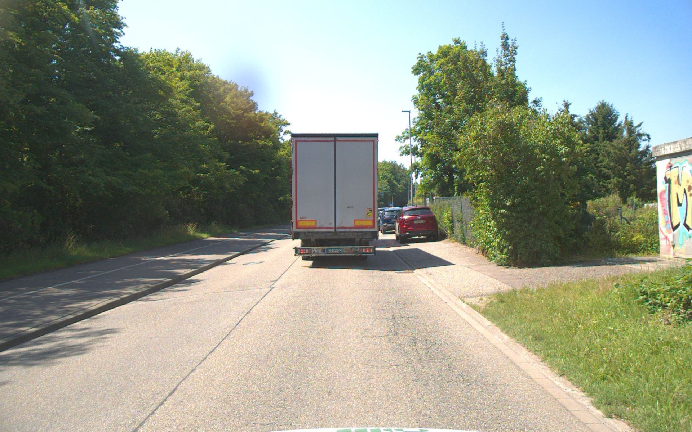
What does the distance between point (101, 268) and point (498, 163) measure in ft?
41.7

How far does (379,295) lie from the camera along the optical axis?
433 inches

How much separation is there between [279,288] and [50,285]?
623 cm

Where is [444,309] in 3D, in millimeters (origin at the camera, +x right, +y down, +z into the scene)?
(1515, 1513, 9523)

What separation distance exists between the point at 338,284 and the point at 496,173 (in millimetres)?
5569

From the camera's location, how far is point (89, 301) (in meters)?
11.4

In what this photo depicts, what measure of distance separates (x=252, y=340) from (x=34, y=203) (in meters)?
21.0

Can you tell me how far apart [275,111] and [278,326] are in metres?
62.8

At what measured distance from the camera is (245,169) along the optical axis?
160 ft

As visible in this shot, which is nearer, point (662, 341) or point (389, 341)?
point (662, 341)

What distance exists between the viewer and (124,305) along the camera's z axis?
11.9 meters

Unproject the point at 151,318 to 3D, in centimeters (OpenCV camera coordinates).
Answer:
(-330, 166, 963)

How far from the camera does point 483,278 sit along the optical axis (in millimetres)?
13103

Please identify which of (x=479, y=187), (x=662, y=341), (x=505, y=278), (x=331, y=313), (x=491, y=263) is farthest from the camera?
(x=479, y=187)

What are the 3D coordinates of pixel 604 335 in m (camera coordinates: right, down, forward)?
(2.82, 1.31, 6.50)

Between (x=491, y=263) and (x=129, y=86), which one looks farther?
(x=129, y=86)

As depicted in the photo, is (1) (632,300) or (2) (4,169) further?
(2) (4,169)

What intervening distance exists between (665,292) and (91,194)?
26.0 m

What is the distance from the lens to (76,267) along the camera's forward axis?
18893 millimetres

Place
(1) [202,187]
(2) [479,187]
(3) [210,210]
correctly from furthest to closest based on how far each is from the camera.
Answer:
(3) [210,210] → (1) [202,187] → (2) [479,187]

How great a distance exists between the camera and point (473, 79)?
17857 millimetres

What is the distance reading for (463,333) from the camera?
7.58 metres

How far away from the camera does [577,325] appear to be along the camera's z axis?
7138 mm
